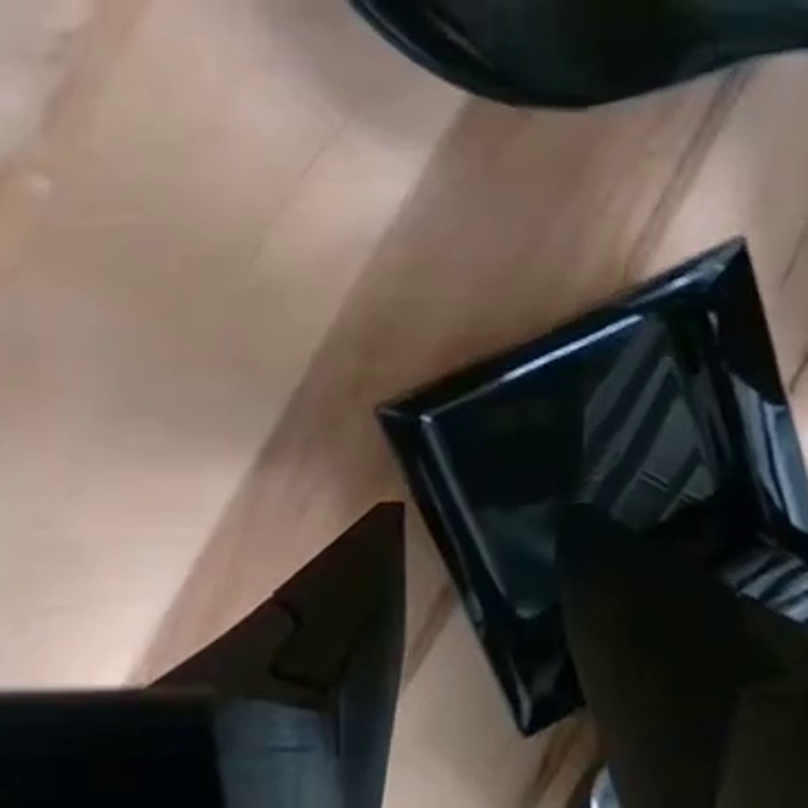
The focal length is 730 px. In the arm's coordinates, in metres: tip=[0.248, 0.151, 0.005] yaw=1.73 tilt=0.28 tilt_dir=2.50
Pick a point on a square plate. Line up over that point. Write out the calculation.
Square plate: pixel (611, 450)
Spot straight below the gripper: (488, 526)
Offset right in the picture ≈ 0.020 m
Offset up in the picture ≈ 0.011 m
Picture right, in the arm's axes = (cos(yaw), sin(yaw)) = (cos(1.73), sin(1.73)) = (-0.159, 0.987)
Picture up, in the arm's axes = (-sin(yaw), cos(yaw)) = (-0.987, -0.159)
Move = offset right × picture right + offset up × picture up = 0.020 × (-0.159, 0.987) + 0.011 × (-0.987, -0.159) = (-0.014, 0.018) m
New position = tip + move = (0.248, 0.151) + (-0.014, 0.018) = (0.234, 0.169) m
Distance to move = √((-0.014)² + 0.018²) = 0.023 m
Lined up before the move (within 0.02 m)? 0.023 ≥ 0.02, so no
